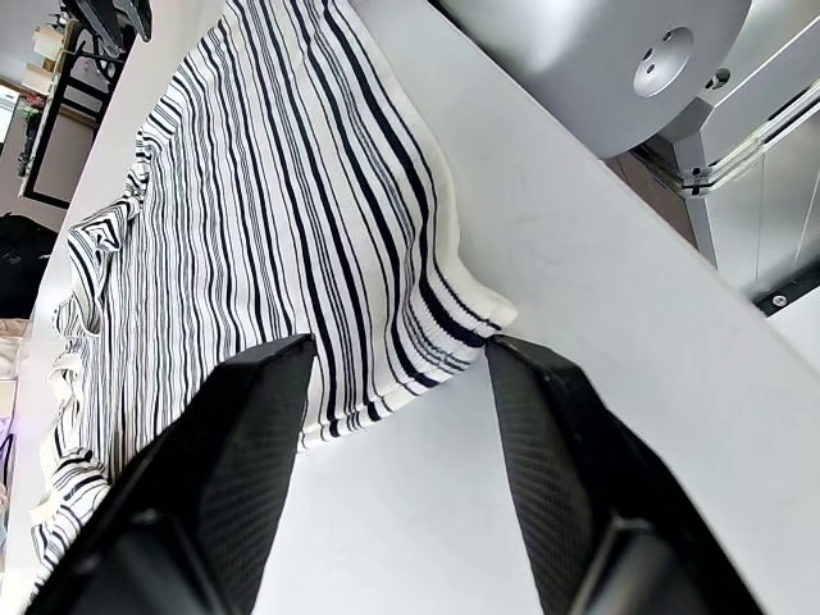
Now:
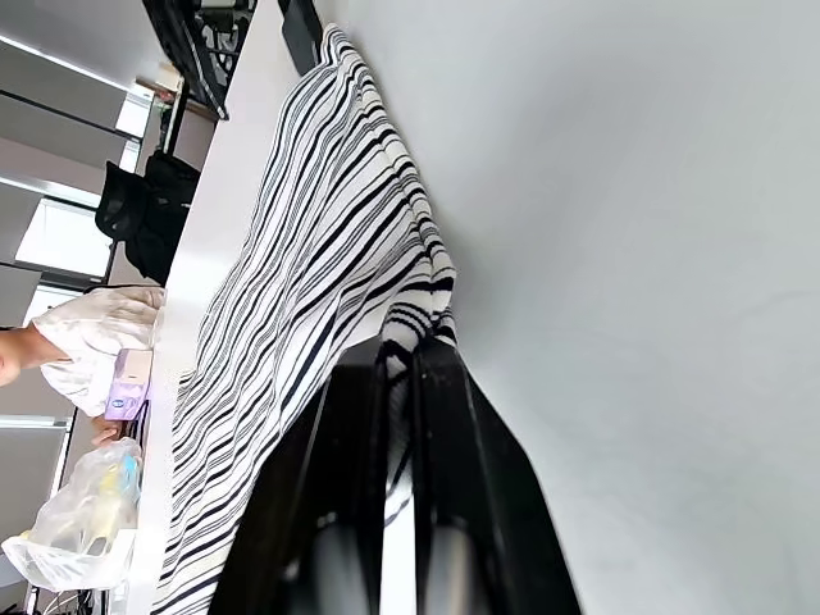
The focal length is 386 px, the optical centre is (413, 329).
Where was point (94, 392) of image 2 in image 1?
out of view
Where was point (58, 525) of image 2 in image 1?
out of view
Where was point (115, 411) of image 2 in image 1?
out of view
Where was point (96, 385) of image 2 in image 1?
out of view
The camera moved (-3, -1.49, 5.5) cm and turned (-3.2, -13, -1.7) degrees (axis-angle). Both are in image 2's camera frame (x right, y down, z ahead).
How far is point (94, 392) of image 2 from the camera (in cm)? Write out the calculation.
Match in image 1: out of view, so can't triangulate
Depth ~ 85.1 cm
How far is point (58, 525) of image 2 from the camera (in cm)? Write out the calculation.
Match in image 1: out of view, so can't triangulate
Depth ~ 56.2 cm
